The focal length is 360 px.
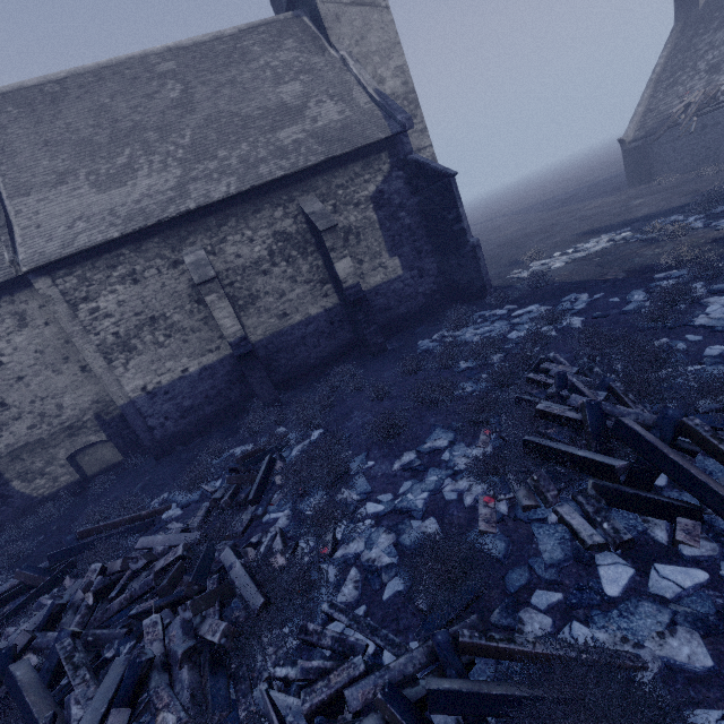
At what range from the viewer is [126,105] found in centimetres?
1272

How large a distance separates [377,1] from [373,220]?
9275mm

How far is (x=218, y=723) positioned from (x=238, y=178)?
1297 centimetres

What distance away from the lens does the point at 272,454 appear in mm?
8789

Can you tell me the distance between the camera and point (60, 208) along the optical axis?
444 inches

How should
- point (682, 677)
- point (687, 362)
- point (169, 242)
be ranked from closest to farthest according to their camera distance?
point (682, 677) < point (687, 362) < point (169, 242)

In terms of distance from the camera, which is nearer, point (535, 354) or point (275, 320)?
point (535, 354)

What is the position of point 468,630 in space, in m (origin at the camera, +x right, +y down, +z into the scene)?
(0.97, 2.44, 3.29)

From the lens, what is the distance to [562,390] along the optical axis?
20.0 feet

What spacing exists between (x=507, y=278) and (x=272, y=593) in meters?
15.1

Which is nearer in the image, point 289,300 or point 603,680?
point 603,680

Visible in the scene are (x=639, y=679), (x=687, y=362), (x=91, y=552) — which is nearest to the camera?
(x=639, y=679)

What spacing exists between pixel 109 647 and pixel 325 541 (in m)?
3.47

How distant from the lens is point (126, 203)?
11391 millimetres

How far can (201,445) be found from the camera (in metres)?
12.3

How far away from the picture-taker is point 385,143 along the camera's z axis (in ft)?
44.0

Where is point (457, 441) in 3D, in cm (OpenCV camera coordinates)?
(178, 148, 673)

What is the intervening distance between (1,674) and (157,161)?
13.3 m

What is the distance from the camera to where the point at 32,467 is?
12.0 meters

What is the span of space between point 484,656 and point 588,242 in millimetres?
17362

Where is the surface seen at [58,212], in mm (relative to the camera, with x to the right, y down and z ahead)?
(-9413, -4645, 11219)

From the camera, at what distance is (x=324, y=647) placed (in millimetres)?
4094

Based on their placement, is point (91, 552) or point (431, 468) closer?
point (431, 468)
